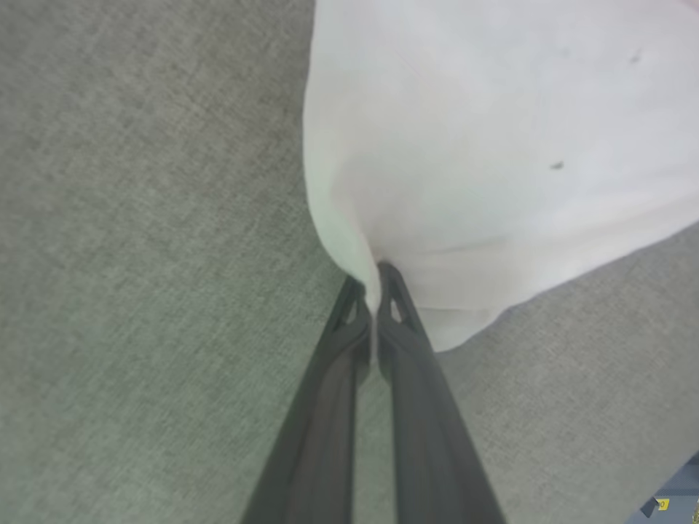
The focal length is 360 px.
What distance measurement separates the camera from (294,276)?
0.098m

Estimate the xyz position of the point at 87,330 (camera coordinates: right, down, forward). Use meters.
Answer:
(-0.071, 0.019, 0.103)

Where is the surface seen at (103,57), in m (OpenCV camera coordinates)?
(-0.058, -0.048, 0.085)

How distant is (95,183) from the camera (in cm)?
9.3

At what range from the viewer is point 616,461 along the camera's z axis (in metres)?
0.125

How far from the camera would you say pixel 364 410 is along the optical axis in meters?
0.110

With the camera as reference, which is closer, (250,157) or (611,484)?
(250,157)

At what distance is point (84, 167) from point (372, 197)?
0.071 meters

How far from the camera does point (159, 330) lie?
10.2 cm

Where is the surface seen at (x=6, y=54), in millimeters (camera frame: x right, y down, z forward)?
(-81, -49, 86)

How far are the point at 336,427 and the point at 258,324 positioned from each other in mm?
47

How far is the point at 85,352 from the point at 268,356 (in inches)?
1.97

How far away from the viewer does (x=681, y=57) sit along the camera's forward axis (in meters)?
0.078

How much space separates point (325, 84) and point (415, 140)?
0.025m

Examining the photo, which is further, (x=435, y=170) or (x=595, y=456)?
(x=595, y=456)

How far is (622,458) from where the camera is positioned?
0.408ft

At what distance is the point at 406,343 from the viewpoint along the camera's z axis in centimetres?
7.6

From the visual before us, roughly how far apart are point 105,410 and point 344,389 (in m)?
0.083

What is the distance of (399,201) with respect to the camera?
0.299 ft

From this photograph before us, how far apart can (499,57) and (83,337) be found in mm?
131

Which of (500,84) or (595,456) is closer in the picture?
(500,84)
